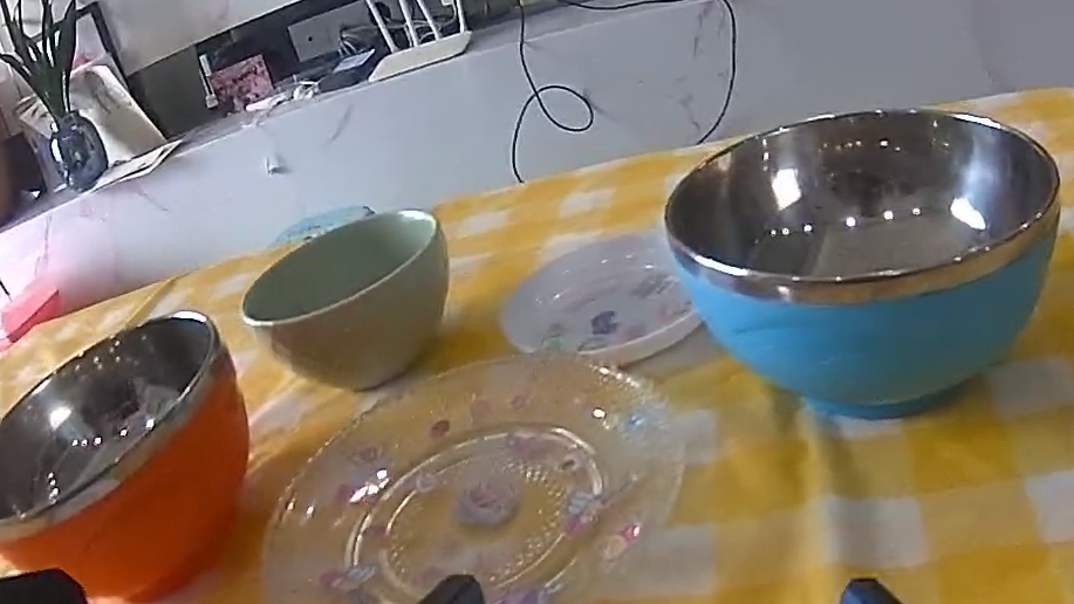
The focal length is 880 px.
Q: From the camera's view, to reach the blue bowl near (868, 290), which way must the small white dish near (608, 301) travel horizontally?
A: right
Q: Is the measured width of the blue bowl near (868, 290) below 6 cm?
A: no
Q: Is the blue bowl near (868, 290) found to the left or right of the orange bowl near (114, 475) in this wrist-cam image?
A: right
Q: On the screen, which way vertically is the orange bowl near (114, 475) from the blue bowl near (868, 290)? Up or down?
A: down
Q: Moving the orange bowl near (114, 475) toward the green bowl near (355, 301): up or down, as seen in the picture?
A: up
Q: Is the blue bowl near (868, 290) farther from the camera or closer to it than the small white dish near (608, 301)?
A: closer
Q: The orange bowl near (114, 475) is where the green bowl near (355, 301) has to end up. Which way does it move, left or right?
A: left
